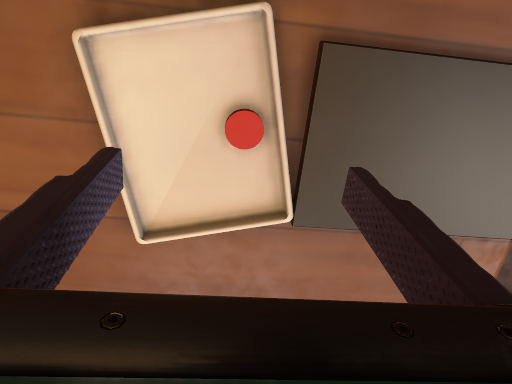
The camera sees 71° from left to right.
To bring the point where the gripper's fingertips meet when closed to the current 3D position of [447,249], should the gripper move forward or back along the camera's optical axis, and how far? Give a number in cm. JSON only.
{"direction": "back", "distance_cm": 7.8}

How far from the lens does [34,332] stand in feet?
0.21

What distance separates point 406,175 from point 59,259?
322mm

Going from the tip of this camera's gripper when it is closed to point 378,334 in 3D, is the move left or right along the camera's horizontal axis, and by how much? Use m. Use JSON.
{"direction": "right", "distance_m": 0.036}

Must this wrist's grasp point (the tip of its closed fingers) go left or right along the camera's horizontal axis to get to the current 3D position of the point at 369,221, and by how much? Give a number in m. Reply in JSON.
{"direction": "right", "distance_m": 0.067}

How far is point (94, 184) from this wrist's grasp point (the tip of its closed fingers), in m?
0.08

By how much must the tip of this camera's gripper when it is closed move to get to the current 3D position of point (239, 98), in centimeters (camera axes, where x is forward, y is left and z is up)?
(11.5, 0.4, 7.6)

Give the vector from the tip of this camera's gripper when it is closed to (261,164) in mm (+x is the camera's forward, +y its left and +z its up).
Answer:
(142, -16, 18)

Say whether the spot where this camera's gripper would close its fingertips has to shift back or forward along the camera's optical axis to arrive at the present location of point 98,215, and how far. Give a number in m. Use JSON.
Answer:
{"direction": "back", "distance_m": 0.045}

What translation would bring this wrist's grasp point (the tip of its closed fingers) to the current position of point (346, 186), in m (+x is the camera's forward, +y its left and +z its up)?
(0.002, -0.064, -0.006)

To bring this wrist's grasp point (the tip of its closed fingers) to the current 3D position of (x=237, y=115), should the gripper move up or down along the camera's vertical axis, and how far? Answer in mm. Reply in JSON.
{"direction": "up", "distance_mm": 60}

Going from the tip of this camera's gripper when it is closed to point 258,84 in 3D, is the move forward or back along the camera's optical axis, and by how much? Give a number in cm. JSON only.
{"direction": "forward", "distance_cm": 11.2}

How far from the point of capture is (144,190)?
0.35 metres

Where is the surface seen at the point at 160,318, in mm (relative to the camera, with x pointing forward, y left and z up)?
(70, 19, -25)

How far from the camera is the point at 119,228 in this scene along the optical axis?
37.4 cm

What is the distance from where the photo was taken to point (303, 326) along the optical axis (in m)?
0.07

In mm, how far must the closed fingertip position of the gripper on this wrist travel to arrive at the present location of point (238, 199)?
157

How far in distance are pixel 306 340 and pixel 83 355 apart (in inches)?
1.57

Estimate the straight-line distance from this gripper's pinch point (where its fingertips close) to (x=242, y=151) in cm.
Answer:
13.9

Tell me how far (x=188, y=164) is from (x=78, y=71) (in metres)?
0.12
